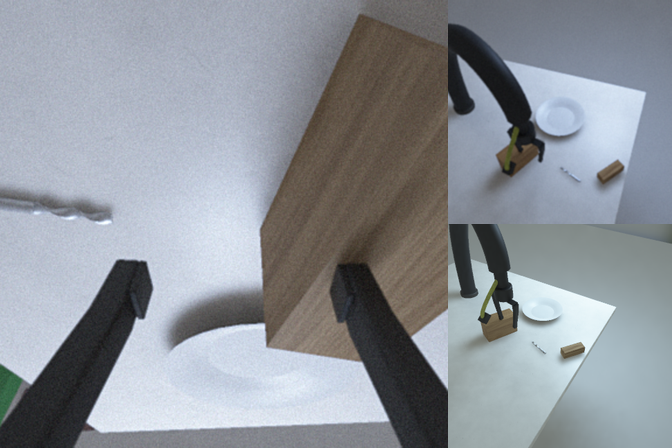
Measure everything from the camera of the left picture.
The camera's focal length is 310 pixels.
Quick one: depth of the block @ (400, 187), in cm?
8.9
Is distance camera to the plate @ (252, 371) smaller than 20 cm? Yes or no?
no
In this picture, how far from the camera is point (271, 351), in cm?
33.3
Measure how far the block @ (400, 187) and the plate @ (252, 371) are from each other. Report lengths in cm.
33.4
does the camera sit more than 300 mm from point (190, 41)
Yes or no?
no
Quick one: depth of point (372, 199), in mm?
93
